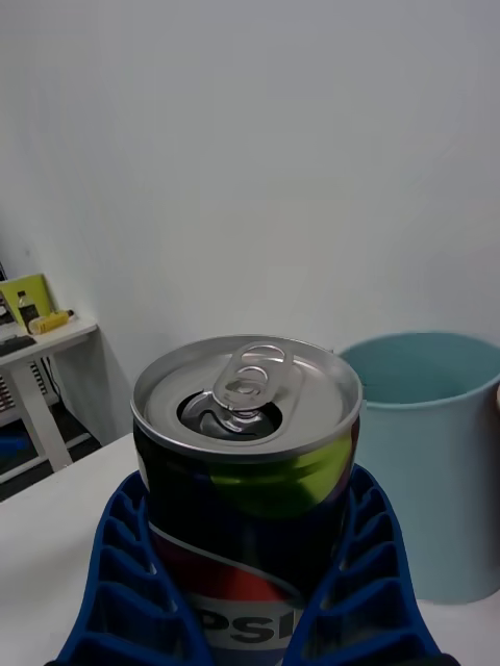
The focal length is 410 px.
**how far away is the light blue bin at pixel (438, 458) from the camera in this shot**
13in.

**how far away is the small desk at pixel (36, 343) from the camera in this shot**
58in.

**how far away is the spot at (240, 4) from the camera in this shot**
19in.

**how far away is the spot at (225, 248) from the camera in this shot**
28in.

**how far away is the spot at (472, 433) from the camera in this shot**
13in.

**how far away is the spot at (141, 255) from the camera in this shot**
40in.

